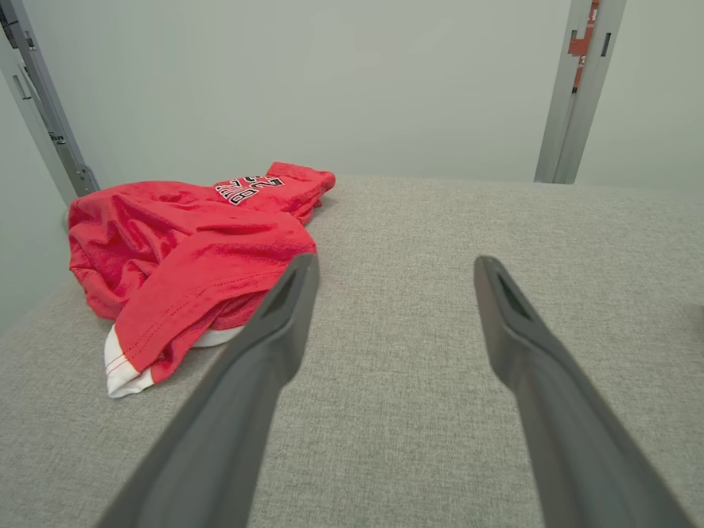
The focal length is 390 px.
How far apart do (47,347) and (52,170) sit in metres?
0.52

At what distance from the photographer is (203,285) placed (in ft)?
0.79

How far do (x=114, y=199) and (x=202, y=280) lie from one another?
10.8 centimetres

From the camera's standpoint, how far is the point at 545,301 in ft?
0.84

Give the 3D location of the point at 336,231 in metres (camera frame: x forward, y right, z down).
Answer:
(0.346, -0.013, -0.030)

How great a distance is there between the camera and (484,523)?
165mm

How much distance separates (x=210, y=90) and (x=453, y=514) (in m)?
0.78

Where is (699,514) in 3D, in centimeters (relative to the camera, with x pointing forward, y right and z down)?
(15.5, 15.1, 11.0)

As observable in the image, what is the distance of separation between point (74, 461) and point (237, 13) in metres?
0.69

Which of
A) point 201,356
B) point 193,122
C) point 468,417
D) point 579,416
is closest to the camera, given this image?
point 579,416

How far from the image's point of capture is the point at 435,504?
0.17 meters

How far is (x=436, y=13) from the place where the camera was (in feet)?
1.91

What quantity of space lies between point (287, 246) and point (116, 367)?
121 mm

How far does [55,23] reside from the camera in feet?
2.32

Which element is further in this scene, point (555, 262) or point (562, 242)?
point (562, 242)

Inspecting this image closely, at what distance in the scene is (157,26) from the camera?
67.9 cm

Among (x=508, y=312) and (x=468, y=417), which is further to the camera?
(x=468, y=417)

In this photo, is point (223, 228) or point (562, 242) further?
point (562, 242)

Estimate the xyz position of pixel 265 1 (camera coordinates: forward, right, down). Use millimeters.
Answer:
(623, -143, -433)

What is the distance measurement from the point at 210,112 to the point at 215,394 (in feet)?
2.62

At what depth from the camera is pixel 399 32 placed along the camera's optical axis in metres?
0.61

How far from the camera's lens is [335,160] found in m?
0.77

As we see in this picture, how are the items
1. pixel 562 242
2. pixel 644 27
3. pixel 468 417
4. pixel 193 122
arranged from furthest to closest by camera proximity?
pixel 193 122 > pixel 644 27 > pixel 562 242 > pixel 468 417
